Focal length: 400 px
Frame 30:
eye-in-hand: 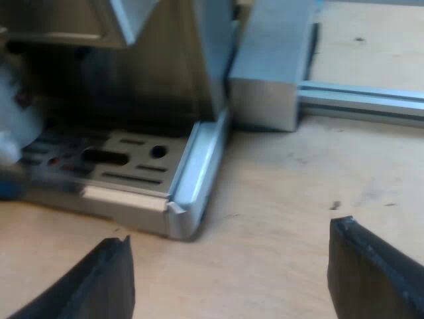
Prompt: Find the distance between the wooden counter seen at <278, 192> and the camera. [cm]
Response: 44.9

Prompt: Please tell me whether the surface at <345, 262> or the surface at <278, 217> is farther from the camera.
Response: surface at <278, 217>

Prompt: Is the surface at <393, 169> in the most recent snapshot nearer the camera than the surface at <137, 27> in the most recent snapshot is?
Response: Nope.

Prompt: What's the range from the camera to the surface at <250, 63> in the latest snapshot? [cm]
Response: 46.8

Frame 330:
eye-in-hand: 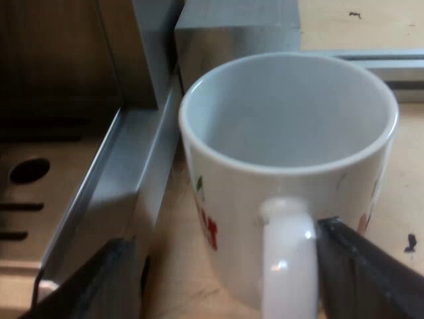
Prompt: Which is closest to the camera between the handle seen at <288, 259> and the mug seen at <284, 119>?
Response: handle

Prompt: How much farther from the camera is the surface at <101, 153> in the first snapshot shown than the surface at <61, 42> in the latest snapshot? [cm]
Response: 23.0

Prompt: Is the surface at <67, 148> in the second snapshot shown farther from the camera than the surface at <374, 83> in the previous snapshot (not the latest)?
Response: Nope.

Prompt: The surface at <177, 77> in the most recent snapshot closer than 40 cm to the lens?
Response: Yep.

